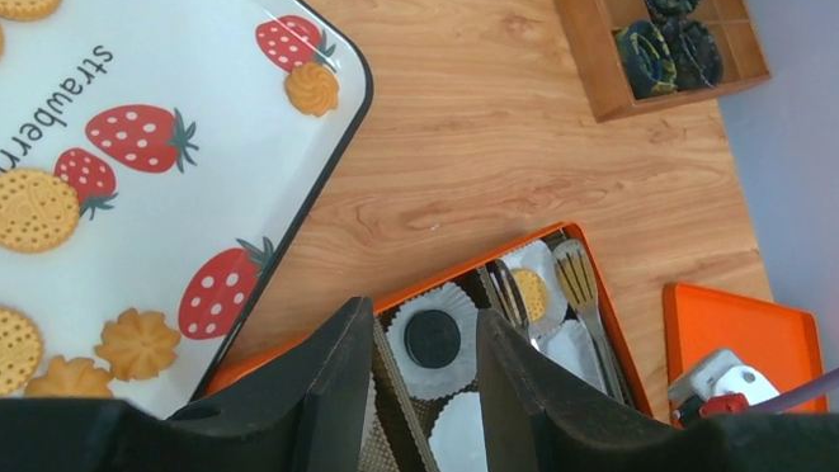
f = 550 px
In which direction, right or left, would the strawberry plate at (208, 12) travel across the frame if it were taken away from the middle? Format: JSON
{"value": "left"}
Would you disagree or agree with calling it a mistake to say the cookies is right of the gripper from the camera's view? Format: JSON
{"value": "agree"}
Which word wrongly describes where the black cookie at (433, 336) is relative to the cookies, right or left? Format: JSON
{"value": "left"}
